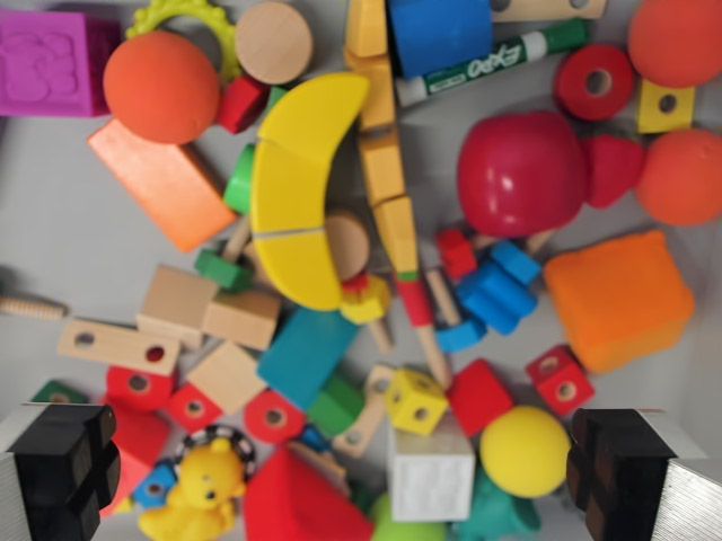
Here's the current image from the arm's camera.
Q1. Quick one: depth of the bin at pixel (45, 225)? Measure in cm. Round it.
A1. 39

Q2. The point at (75, 142) is how far from the camera? Measure in cm. Round it.
A2. 37

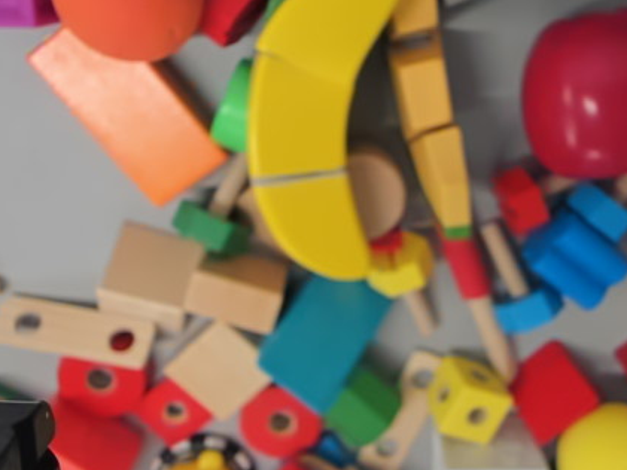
Q3. Quick one: depth of the holed yellow cube at pixel (471, 400)? Measure in cm. Round it.
A3. 39

Q4. The yellow ball at pixel (609, 461) is how far from the camera? Measure in cm. Round it.
A4. 38

